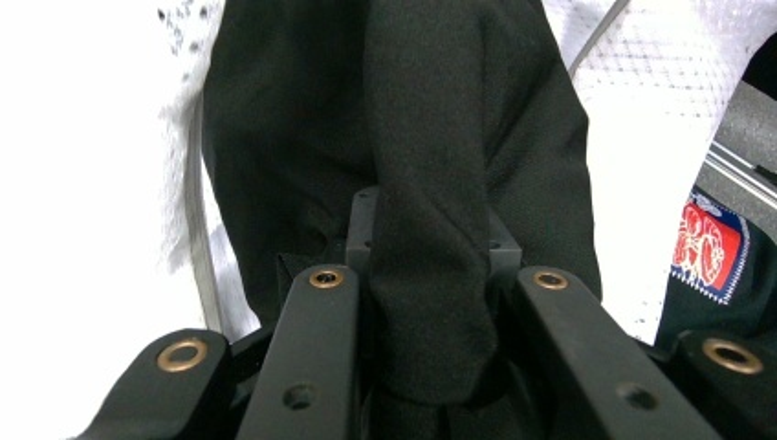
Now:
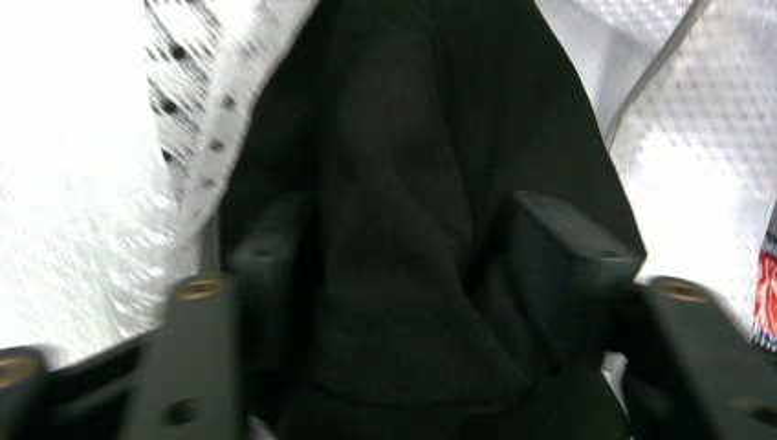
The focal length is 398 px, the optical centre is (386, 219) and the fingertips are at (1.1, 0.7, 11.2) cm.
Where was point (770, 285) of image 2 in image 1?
[706, 238]
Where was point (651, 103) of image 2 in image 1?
[601, 58]
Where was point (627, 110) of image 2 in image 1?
[580, 64]
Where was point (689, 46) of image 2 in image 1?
[636, 5]
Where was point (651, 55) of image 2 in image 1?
[606, 16]
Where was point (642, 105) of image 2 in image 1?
[593, 59]
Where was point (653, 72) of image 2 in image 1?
[604, 28]
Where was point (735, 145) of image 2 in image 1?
[674, 99]
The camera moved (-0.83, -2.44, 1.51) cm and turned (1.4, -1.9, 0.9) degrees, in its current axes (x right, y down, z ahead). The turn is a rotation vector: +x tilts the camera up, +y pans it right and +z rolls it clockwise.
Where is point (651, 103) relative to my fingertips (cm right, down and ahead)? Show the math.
In image 1: (601, 58)
Lens distortion: small
With the camera's turn undone = (601, 58) rotated by (-1.4, 1.9, -0.9) degrees = (614, 63)
Shift in y = 63 - 103 = -40 px
Pixels from centre = 63 - 219 = -156 px
Depth = (focal length × move down - pixels from centre × move ahead) / shift = (398 × (-2.44) - (-156) × 1.51) / (-40) = (-971.12 - (-235.56)) / (-40) = -735.56 / (-40) = 18.4 cm
Right of the camera ≈ 12.4 cm
Down from the camera ≈ -5.4 cm
From the fingertips = (right, down, depth) - fingertips = (12.4, -5.4, 18.4) - (1.1, 0.7, 11.2) = (11.3, -6.1, 7.2) cm
Would the fingertips close on that exact spot? no
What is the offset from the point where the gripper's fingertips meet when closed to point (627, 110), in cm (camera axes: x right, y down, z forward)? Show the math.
In image 1: (580, 64)
Lens distortion: small
With the camera's turn undone = (580, 64) rotated by (-1.4, 1.9, -0.9) degrees = (592, 69)
Shift in y = 69 - 110 = -41 px
Pixels from centre = 69 - 219 = -150 px
Depth = (focal length × move down - pixels from centre × move ahead) / shift = (398 × (-2.44) - (-150) × 1.51) / (-41) = (-971.12 - (-226.5)) / (-41) = -744.62 / (-41) = 18.2 cm
Right of the camera = (x - centre x) × depth / focal length = (627 - 386) × 18.2 / 398 = 11.0 cm
Down from the camera = (y - centre y) × depth / focal length = (110 - 219) × 18.2 / 398 = -5.0 cm
From the fingertips = (right, down, depth) - fingertips = (11.0, -5.0, 18.2) - (1.1, 0.7, 11.2) = (9.9, -5.7, 7.0) cm
Would the fingertips close on that exact spot? no
